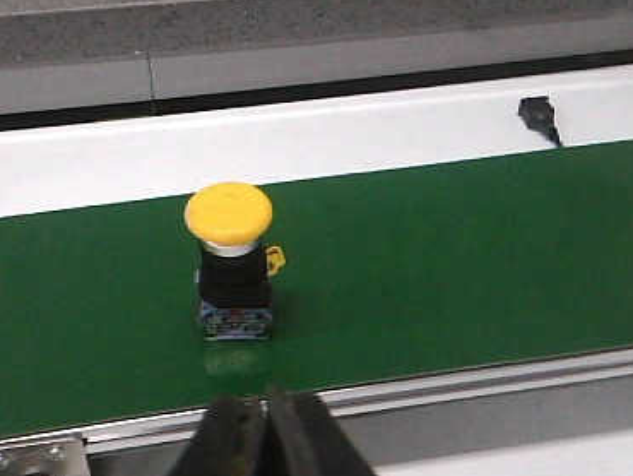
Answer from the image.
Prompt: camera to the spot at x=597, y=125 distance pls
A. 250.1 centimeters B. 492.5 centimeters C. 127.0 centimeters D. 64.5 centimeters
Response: D.

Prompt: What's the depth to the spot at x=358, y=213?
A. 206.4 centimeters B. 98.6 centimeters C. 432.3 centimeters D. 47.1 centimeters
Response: D.

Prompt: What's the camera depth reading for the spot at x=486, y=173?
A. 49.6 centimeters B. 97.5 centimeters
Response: A.

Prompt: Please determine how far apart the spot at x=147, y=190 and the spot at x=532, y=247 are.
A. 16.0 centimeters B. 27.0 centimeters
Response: B.

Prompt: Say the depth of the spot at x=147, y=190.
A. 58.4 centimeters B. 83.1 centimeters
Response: A.

